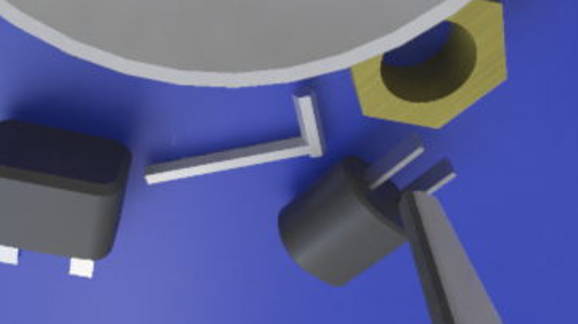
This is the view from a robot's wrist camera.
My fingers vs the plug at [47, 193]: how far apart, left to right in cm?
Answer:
Lining my fingers up with the plug at [47, 193] takes a sideways move of 3.5 centimetres left.
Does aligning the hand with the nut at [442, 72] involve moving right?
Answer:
Yep.
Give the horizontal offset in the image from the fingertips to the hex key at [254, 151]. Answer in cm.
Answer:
Measured sideways from the fingers, the position of the hex key at [254, 151] is 1.6 centimetres right.
